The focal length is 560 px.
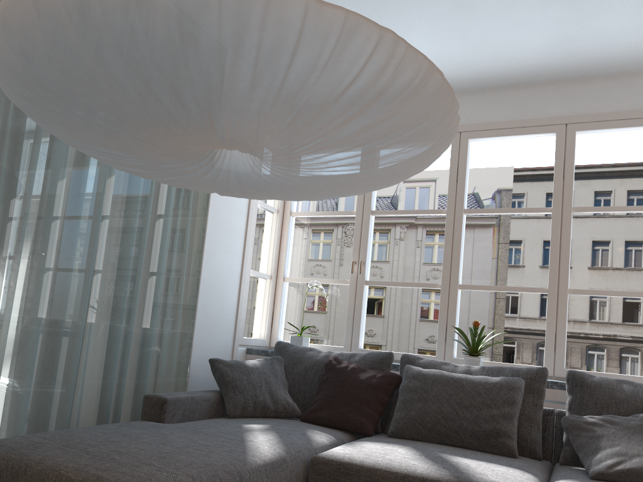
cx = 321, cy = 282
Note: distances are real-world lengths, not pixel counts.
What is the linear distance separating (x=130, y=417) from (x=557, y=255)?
9.10 feet

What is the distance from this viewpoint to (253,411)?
314 cm

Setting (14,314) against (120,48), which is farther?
(14,314)

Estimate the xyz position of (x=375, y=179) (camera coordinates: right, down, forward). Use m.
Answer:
(0.19, -0.36, 1.91)

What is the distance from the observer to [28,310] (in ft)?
8.15

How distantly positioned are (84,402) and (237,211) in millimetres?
1688

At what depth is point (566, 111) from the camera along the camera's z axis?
12.0 ft

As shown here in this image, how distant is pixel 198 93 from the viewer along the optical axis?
1354 mm

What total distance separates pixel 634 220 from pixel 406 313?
23.9m

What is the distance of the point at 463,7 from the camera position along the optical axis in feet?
9.95

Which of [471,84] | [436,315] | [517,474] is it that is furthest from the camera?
[436,315]

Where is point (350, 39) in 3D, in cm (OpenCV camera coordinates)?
(6, -55, 125)

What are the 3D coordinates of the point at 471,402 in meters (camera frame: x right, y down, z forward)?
(0.77, 0.62, 2.86)

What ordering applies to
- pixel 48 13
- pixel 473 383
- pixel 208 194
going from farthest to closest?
pixel 208 194, pixel 473 383, pixel 48 13

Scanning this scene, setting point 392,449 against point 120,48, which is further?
point 392,449

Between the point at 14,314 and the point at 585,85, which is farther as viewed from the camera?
the point at 585,85

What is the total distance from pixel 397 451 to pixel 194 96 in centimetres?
184

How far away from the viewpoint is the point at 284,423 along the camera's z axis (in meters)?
3.02

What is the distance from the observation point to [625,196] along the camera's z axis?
51917mm

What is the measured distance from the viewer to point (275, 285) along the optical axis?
4.43 metres

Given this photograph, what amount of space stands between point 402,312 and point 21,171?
60.5 m

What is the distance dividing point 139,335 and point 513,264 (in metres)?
58.3

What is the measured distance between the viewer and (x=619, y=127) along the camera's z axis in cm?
350
